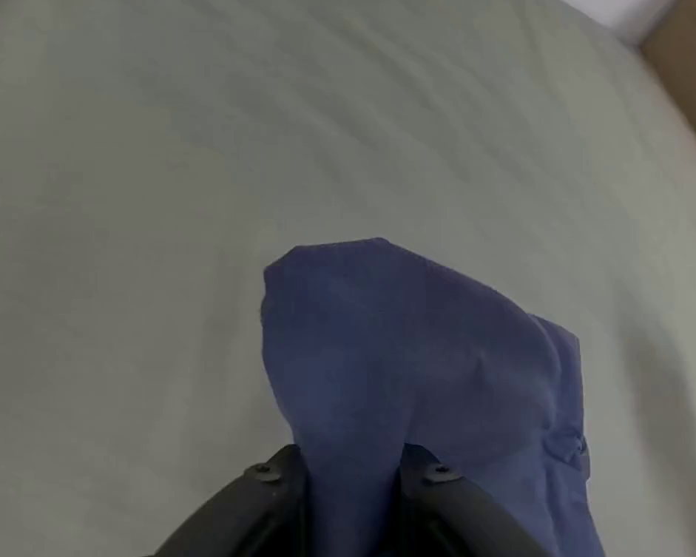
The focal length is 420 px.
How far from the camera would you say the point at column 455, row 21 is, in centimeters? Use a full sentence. The point at column 455, row 21 appears at a camera distance of 48.7cm.
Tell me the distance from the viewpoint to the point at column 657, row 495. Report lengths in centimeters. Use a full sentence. Relative to the camera, the point at column 657, row 495 sits at a depth of 24.9cm.
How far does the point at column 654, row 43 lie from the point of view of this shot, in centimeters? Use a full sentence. The point at column 654, row 43 appears at a camera distance of 85.0cm.
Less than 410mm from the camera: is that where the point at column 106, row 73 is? yes
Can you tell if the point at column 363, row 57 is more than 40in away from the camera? no
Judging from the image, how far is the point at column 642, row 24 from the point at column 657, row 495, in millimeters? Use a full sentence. The straight-line distance between the point at column 642, row 24 and the point at column 657, row 495 is 1234mm.
